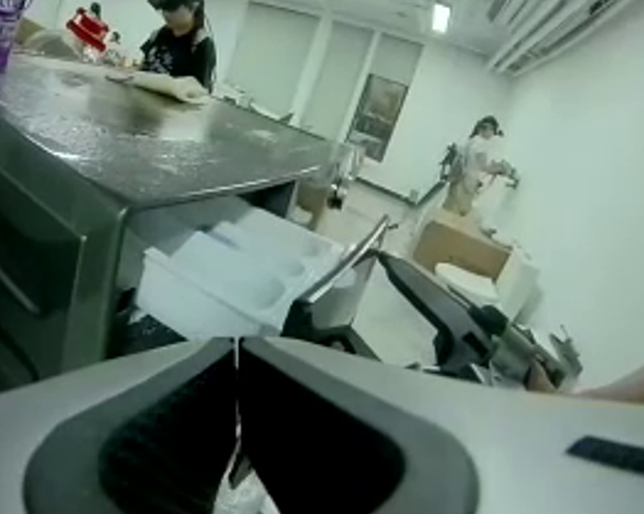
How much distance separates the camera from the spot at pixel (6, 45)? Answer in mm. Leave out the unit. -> 299
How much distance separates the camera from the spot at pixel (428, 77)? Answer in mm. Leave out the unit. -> 4499
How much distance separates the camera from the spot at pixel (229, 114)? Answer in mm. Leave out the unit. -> 561
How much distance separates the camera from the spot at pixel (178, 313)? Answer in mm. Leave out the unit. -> 220
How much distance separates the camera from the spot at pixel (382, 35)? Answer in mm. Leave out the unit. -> 4259
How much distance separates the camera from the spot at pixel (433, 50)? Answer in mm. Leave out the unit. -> 4373
